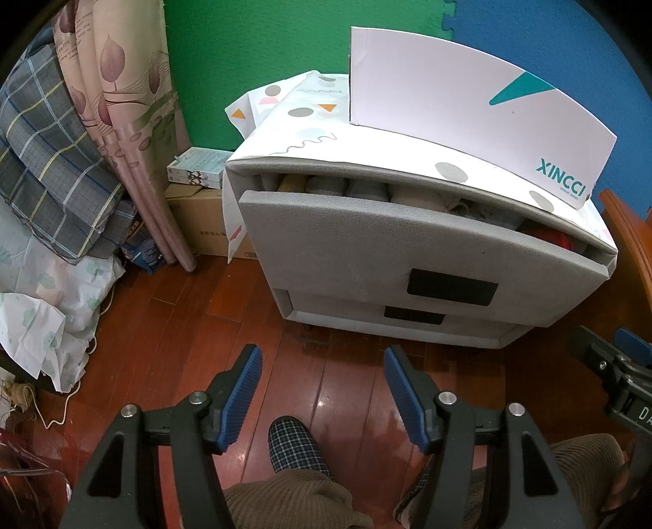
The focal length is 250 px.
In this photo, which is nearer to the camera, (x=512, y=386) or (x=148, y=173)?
(x=148, y=173)

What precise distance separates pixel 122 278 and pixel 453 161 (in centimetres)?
100.7

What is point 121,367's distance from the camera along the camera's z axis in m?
0.538

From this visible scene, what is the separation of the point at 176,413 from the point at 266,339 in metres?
0.555

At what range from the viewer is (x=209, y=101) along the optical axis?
0.483 meters

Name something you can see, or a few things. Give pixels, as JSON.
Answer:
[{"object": "floral curtain", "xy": [118, 118]}, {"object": "plaid blanket", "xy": [49, 171]}, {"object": "green wall", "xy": [253, 45]}]

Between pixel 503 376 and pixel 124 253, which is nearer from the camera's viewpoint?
pixel 503 376

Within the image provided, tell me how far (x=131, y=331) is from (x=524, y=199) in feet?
3.038

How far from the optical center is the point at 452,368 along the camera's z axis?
53.9 centimetres

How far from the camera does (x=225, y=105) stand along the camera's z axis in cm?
49.6

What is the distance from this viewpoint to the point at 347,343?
0.596 metres

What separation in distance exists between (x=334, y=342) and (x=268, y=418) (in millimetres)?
244

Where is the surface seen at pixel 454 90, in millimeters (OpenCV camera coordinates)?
(121, -174, 156)

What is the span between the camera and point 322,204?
0.204 metres

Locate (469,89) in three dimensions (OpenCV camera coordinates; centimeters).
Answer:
(13.3, -17.2, 14.6)

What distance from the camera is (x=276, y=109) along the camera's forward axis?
0.888 feet

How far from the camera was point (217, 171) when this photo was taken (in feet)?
1.777

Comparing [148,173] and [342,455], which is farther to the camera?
[342,455]
